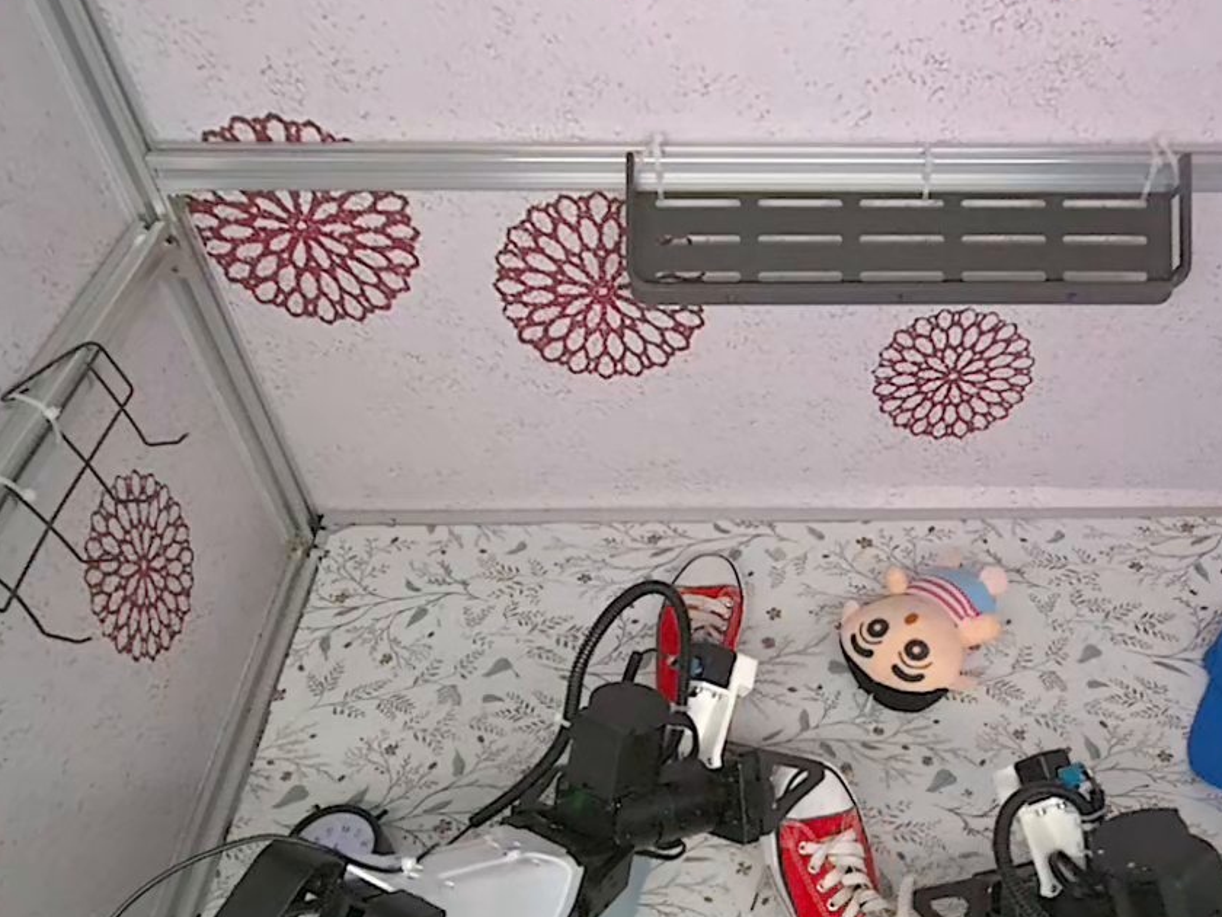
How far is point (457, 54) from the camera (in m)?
0.887
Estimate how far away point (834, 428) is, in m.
1.208
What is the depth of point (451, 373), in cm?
112.9
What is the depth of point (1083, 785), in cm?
71.2
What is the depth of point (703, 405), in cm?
117.0
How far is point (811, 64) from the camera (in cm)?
89.4
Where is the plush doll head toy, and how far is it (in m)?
(905, 646), 1.017 m
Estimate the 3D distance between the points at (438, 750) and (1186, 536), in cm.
84.2
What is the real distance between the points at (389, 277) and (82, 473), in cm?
34.8
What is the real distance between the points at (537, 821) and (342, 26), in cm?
65.5
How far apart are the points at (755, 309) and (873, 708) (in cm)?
41.8
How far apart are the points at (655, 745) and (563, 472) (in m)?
0.584
